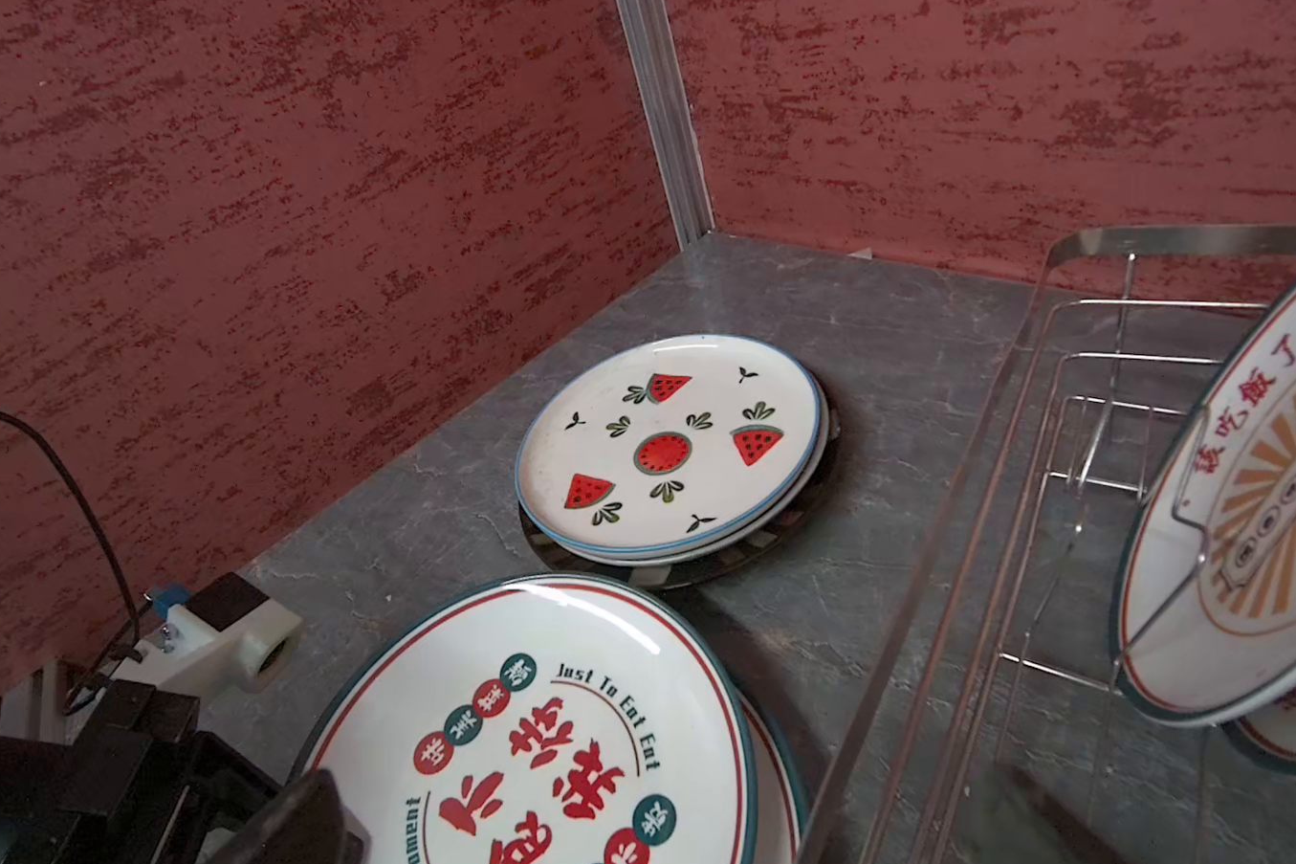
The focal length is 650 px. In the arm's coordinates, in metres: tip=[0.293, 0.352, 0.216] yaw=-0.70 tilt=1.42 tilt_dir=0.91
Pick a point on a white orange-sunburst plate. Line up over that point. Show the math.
White orange-sunburst plate: pixel (1217, 662)
Where the gripper would land: below the image
Offset right in the image ≈ 0.158 m
Offset up in the image ≈ 0.084 m
Image right, in the arm's axes = (cos(yaw), sin(yaw)) = (cos(-0.70), sin(-0.70)) = (0.765, -0.644)
Image up, in the arm's axes = (-sin(yaw), cos(yaw)) = (0.644, 0.765)
Move = offset right × image right + offset up × image up = 0.158 × (0.765, -0.644) + 0.084 × (0.644, 0.765) = (0.175, -0.037) m
Goal = tip + move = (0.293, 0.352) + (0.175, -0.037) = (0.468, 0.315) m
Length of the move = √(0.175² + (-0.037)²) = 0.179 m
Lined up to begin with (within 0.02 m)? 0.179 ≥ 0.02, so no
